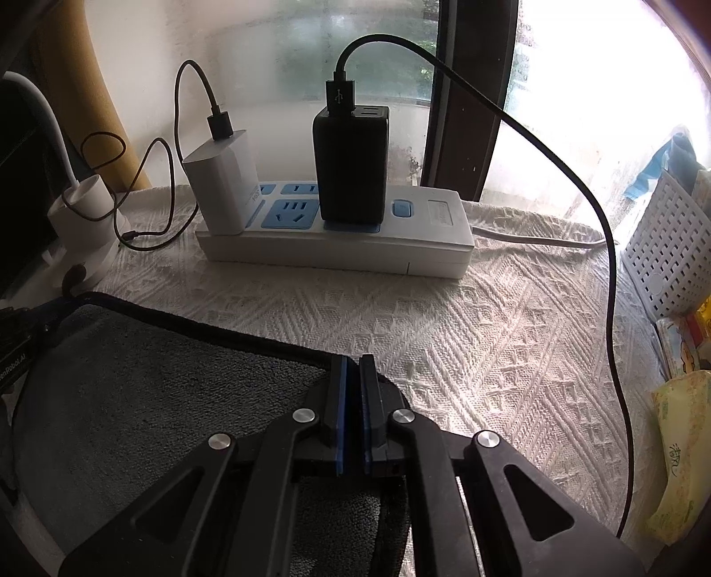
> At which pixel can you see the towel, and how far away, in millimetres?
[169, 391], 112 millimeters
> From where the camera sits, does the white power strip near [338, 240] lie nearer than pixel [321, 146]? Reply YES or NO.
NO.
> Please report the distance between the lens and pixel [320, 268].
About 174 millimeters.
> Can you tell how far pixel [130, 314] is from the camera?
About 143 millimeters.
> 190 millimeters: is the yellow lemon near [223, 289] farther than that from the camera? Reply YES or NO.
I can't find the yellow lemon in this picture.
